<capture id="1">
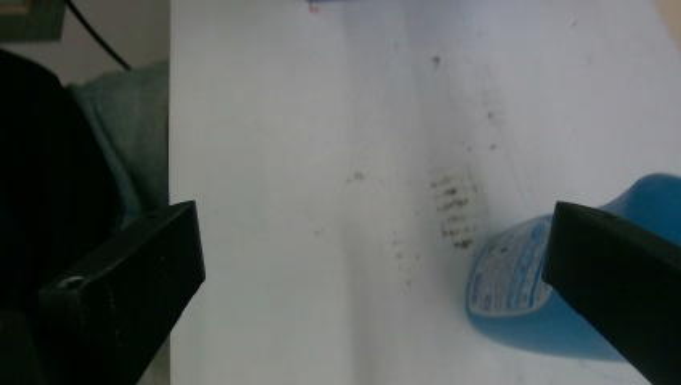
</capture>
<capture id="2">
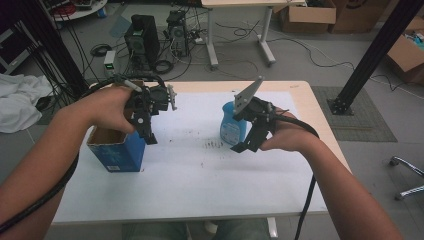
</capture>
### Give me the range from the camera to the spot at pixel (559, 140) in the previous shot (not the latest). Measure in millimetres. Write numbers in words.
Three hundred seventeen millimetres

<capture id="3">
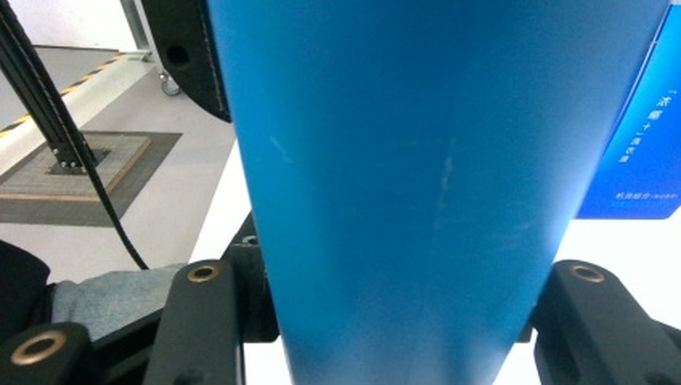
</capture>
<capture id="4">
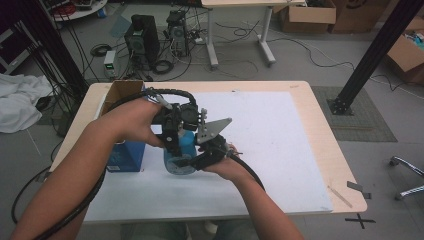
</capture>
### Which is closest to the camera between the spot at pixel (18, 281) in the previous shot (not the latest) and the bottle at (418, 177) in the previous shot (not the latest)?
The bottle at (418, 177) in the previous shot (not the latest)

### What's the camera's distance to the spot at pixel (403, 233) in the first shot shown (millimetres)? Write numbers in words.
Two hundred ninety millimetres

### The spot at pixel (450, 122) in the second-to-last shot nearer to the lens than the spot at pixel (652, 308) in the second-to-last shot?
Yep

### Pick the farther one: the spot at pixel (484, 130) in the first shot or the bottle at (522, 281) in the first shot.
The spot at pixel (484, 130) in the first shot

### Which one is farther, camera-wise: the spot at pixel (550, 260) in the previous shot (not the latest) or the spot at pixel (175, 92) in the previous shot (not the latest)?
The spot at pixel (175, 92) in the previous shot (not the latest)

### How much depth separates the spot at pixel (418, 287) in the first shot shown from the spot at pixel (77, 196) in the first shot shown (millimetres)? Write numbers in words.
Eighty-two millimetres

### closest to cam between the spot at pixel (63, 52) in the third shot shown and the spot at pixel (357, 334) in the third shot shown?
The spot at pixel (357, 334) in the third shot shown

